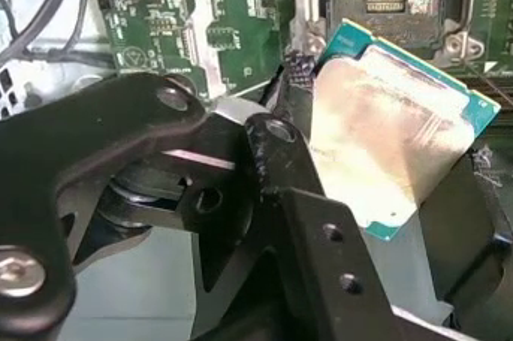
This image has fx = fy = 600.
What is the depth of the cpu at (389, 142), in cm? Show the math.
Physical size ≈ 3.8 cm
Endpoints: (313, 98), (444, 174)
Size in pixels = √((444 − 313)² + (174 − 98)²) = 151 px
Distance = focal length × physical size ÷ size in pixels = 600 × 3.8 ÷ 151 = 15.1 cm
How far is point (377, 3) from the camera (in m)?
0.29
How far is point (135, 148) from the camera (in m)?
0.09
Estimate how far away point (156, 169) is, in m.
0.10
